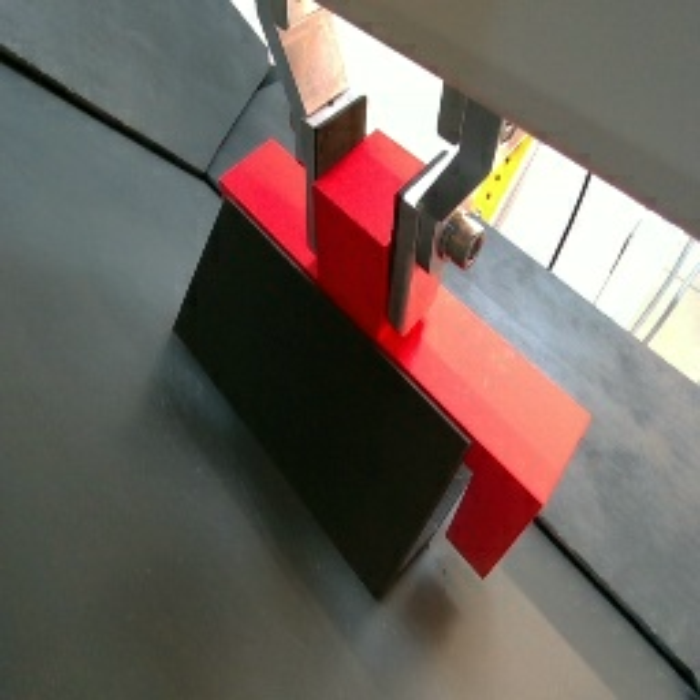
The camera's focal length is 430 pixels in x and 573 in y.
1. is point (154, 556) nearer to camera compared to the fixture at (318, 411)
Yes.
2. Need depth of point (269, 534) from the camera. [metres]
0.126 m.
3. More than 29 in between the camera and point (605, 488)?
No.
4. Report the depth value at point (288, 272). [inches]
About 6.2 in from the camera.
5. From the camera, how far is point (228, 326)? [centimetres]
About 16.9 cm from the camera.
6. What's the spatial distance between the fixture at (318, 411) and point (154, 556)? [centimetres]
Estimated: 6.6 cm.
